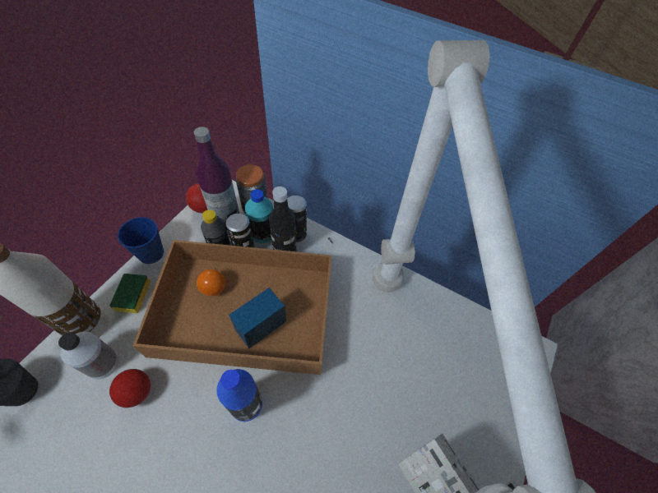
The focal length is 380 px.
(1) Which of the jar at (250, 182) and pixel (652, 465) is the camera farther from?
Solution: Pixel (652, 465) lies farther out.
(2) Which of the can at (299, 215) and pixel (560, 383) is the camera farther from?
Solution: Pixel (560, 383) lies farther out.
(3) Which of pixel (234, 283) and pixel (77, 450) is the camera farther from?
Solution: Pixel (234, 283) lies farther out.
